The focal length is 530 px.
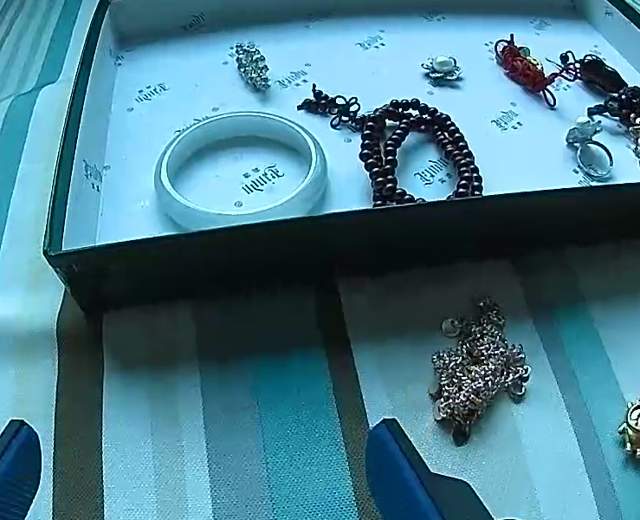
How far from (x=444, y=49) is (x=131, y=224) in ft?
0.667

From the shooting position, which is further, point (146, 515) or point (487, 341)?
point (487, 341)

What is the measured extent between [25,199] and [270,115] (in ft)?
0.386

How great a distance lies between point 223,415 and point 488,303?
0.319ft

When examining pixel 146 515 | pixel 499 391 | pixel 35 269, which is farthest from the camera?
pixel 35 269

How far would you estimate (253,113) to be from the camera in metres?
0.227

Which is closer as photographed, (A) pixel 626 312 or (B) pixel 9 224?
(A) pixel 626 312

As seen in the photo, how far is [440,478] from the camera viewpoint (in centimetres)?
9.4

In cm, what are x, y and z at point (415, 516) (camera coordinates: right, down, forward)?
(1.9, 4.6, 8.9)

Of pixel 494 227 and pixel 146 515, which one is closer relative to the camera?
pixel 146 515

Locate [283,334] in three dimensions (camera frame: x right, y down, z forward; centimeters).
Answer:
(-1.2, 2.4, 17.5)

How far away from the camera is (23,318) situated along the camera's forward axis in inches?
6.78

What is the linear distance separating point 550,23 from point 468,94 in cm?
13.2

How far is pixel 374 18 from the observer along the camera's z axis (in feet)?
1.011

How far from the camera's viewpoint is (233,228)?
15.4cm

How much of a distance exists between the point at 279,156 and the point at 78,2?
1.002 feet

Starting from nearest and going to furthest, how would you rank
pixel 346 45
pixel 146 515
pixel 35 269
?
pixel 146 515 < pixel 35 269 < pixel 346 45

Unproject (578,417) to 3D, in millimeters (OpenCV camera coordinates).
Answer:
(89, 49, 158)

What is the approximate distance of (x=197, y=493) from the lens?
0.463ft

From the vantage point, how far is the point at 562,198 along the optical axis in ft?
0.560

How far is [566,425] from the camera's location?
15.6 cm

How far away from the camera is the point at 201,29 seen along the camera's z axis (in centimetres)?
30.0

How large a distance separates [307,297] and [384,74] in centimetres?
14.4
